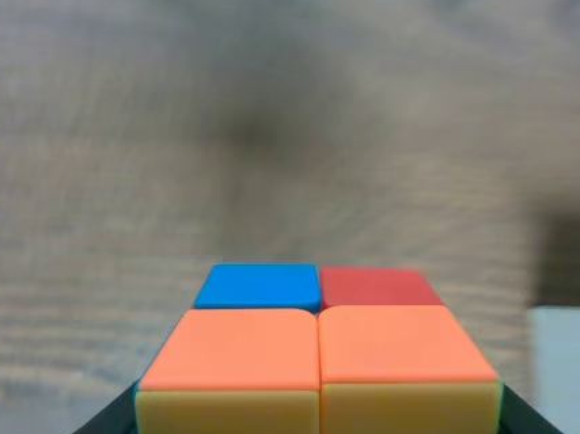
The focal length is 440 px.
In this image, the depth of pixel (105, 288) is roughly 10.0 inches.
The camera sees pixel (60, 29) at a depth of 11.0 inches.
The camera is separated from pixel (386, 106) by 11.2 inches.
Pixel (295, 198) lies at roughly 10.6 inches from the camera.
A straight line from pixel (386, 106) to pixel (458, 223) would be 3.5 inches long.
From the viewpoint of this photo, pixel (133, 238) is 10.2 inches away.
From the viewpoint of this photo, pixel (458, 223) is 10.8 inches away.
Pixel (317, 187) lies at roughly 10.7 inches from the camera.
